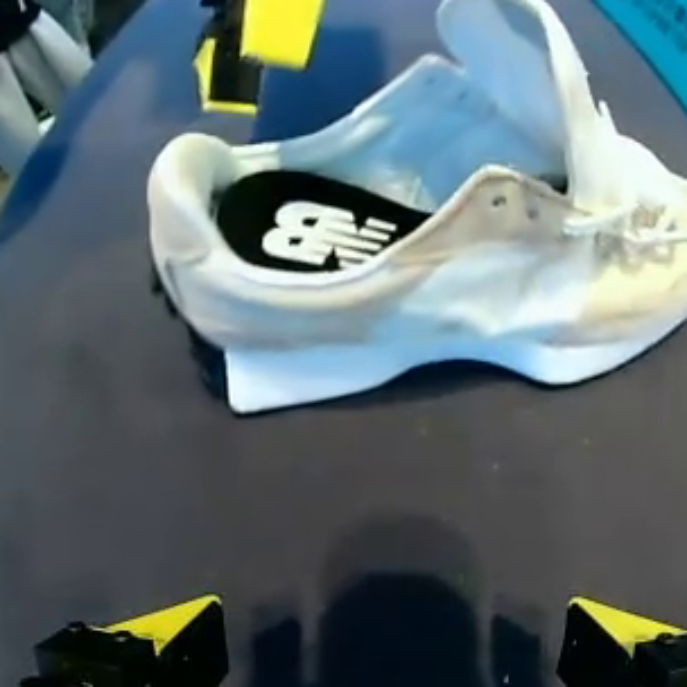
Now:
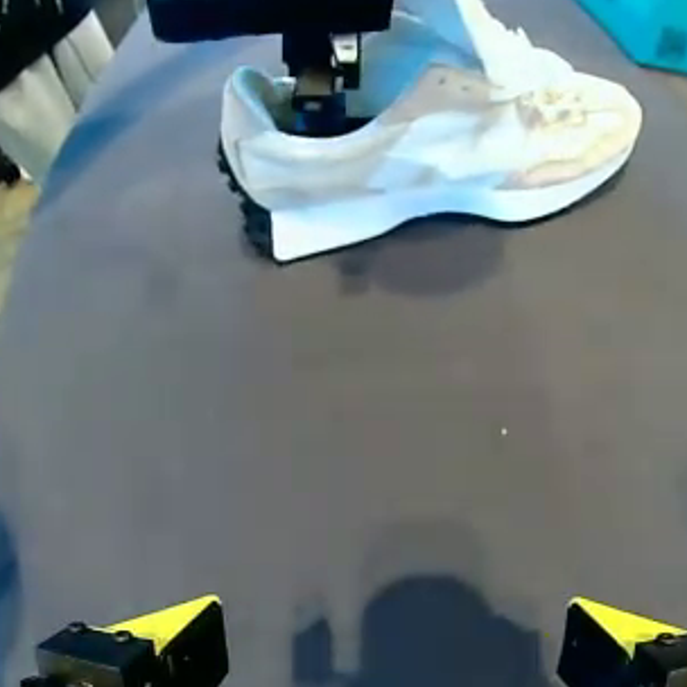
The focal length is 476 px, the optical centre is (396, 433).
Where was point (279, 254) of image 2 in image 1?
[237, 404]
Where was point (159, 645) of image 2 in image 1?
on the gripper
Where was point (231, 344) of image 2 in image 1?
[181, 521]
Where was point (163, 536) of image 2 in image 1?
out of view
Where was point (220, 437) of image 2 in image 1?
hidden
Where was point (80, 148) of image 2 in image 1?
[37, 182]
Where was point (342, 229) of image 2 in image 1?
[328, 379]
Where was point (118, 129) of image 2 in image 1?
[80, 164]
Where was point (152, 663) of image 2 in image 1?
on the gripper
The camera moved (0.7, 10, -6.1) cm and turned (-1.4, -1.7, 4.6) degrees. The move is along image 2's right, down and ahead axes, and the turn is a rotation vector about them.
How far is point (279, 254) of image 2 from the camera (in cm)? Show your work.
In image 1: (237, 404)
Lens distortion: too large to triangulate
Estimated depth ≈ 28.2 cm
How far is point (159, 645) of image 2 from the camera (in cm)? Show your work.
In image 1: it moves with the camera, so can't triangulate
Estimated depth ≈ 7.6 cm
